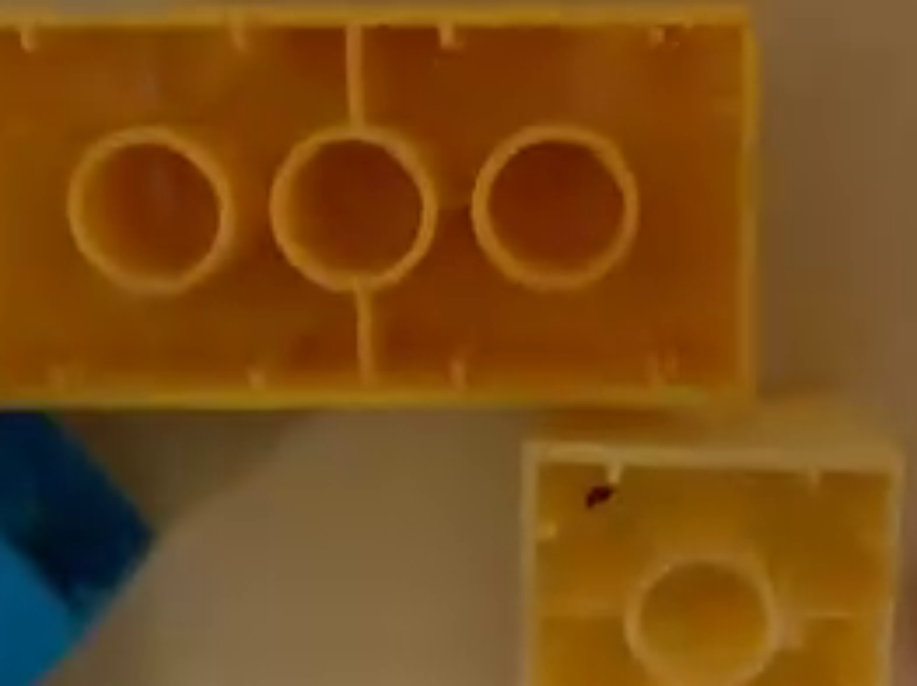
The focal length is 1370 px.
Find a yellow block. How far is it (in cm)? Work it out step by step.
Location: (239, 208)
Edges: (344, 12), (344, 404)
Apparent size = 404 − 12 = 392 px
Actual size ≈ 3.2 cm
Distance from the camera = focal length × actual size / apparent size = 1370 × 3.2 / 392 = 11.2 cm
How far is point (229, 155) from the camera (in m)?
0.114
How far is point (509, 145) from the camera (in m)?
0.110
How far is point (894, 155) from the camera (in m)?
0.136
